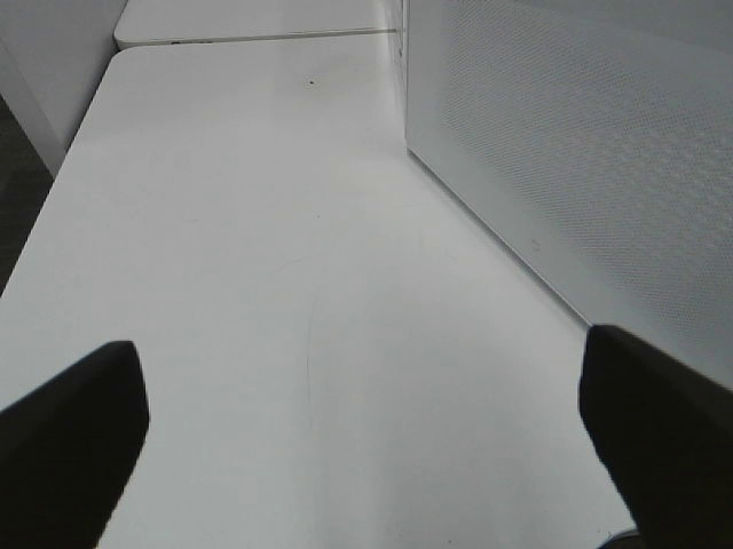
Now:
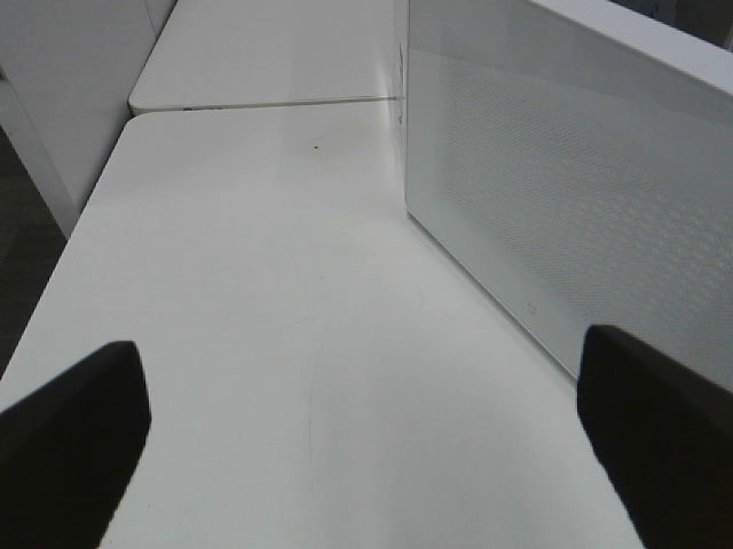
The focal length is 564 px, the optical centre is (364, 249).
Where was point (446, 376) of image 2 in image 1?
[446, 317]
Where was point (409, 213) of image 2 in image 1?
[409, 149]
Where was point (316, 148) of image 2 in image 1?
[312, 83]
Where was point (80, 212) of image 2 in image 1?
[66, 150]
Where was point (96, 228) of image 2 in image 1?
[84, 167]
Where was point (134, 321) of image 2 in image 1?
[127, 263]
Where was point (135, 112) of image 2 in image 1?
[121, 46]
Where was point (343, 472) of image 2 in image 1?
[342, 412]
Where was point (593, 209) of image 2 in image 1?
[606, 141]
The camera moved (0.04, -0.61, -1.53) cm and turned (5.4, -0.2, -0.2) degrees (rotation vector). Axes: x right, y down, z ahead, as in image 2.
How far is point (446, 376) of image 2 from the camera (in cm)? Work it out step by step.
Match in image 1: (446, 317)
Lens distortion: small
With the camera's turn undone = (446, 317) rotated by (-5.4, 0.2, 0.2) degrees = (449, 372)
Disparity in y = 372 - 376 = -4 px, too small to triangulate
Estimated depth ≈ 43.5 cm
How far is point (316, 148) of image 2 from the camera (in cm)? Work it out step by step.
Match in image 1: (312, 83)
Lens distortion: small
With the camera's turn undone = (312, 83) rotated by (-5.4, 0.2, 0.2) degrees = (316, 139)
Disparity in y = 139 - 148 = -9 px, too small to triangulate
Estimated depth ≈ 67.8 cm
